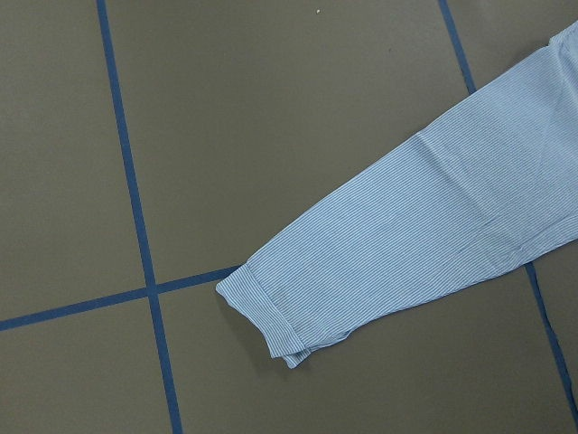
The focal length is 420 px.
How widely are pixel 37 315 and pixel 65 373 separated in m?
0.067

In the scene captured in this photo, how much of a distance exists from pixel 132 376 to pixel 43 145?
0.882ft

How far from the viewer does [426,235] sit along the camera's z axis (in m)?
0.456

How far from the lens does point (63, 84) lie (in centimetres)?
47.6

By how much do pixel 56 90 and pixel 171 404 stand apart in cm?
36.6

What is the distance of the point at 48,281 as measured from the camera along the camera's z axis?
43.9 cm

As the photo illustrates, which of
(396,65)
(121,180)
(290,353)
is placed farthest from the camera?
(396,65)

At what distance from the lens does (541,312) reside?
0.446 metres

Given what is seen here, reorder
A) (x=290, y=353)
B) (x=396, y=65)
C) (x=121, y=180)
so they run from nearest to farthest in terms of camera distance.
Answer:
(x=290, y=353)
(x=121, y=180)
(x=396, y=65)

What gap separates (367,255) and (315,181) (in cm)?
9.8

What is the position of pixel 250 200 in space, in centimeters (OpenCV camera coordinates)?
(-4.2, -2.1, 45.9)

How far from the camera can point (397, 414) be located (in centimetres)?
42.5

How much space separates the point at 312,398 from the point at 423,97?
13.88 inches

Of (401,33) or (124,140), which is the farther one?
(401,33)

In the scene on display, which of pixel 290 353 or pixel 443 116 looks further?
pixel 443 116

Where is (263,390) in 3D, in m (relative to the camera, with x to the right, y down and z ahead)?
(-0.027, 0.173, 0.426)

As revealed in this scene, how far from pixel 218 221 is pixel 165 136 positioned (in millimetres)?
113

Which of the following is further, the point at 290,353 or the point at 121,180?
the point at 121,180

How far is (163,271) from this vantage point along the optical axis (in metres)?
0.443

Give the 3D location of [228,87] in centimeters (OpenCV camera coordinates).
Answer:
(-7.0, -15.1, 48.1)

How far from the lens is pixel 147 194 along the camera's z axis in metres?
0.457

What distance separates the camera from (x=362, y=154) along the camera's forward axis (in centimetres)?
47.2

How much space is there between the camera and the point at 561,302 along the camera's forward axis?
44.8 cm
